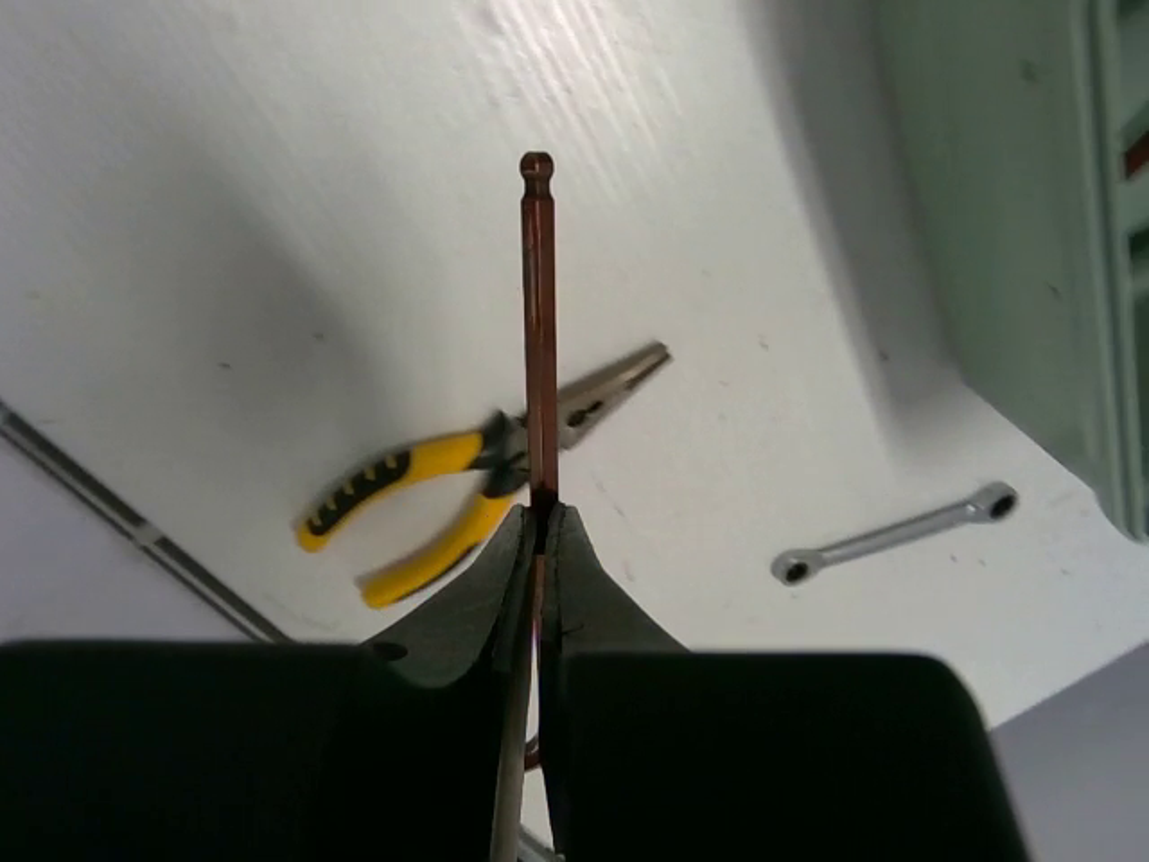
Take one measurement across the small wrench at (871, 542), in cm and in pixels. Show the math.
Actual size ~ 14.1 cm
Endpoints: (775, 575), (1017, 494)
Size in the image = sqrt((1017 - 775)**2 + (575 - 494)**2) = 255 px
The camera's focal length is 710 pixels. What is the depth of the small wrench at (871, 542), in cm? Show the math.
Depth = focal length * actual size / size in the image = 710 * 14.1 / 255 = 39.3 cm
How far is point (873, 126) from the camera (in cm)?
26.0
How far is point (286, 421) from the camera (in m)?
0.27
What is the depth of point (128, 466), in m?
0.26
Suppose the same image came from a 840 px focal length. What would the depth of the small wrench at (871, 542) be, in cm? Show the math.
Depth = focal length * actual size / size in the image = 840 * 14.1 / 255 = 46.4 cm
